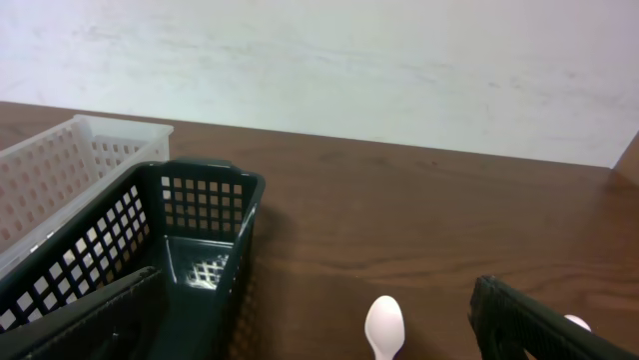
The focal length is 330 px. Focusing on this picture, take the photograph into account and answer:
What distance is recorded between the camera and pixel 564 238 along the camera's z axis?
0.410 meters

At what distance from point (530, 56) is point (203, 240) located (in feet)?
1.884

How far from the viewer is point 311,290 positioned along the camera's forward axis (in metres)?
0.308

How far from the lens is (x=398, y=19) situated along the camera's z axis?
1.681 ft

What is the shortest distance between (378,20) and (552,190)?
0.391 meters

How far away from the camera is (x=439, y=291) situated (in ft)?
1.049

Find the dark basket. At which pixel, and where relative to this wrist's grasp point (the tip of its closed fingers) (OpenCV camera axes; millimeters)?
(200, 220), offset (-124, 10, 249)

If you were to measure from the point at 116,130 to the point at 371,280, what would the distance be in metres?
0.329

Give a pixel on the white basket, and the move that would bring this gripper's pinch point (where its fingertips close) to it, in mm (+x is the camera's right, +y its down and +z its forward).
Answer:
(60, 171), offset (-277, -43, 253)

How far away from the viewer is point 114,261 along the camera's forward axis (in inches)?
10.82

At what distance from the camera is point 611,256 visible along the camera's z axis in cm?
38.8

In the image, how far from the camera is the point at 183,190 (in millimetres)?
332

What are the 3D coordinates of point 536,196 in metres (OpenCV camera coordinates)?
(0.341, 0.028, 0.498)

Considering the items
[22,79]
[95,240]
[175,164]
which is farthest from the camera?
[22,79]

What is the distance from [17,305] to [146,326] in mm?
168

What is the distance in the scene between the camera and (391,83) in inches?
22.22

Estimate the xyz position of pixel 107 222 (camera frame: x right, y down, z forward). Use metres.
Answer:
(-0.171, 0.036, 0.262)

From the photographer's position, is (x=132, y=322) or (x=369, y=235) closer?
(x=132, y=322)

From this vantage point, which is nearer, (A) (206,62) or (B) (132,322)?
(B) (132,322)
